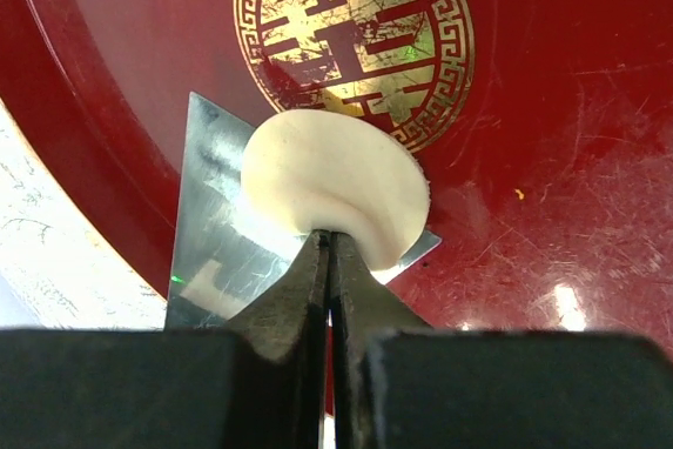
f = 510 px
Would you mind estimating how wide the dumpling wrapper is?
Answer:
3.2 centimetres.
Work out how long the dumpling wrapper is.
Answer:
5.5 centimetres.
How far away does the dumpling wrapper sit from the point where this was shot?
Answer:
13.7 centimetres.
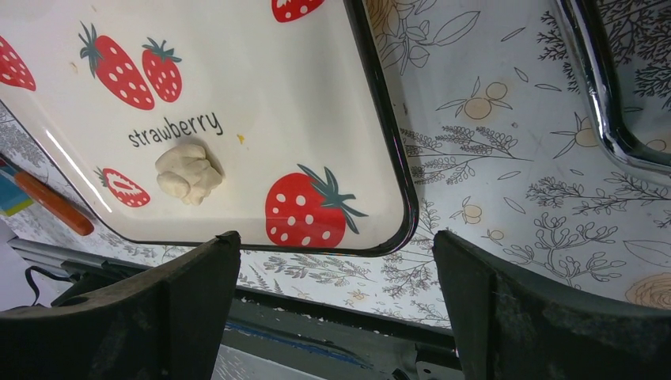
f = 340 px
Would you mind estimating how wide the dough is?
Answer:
4.1 centimetres.
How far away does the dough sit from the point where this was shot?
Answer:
23.7 centimetres.
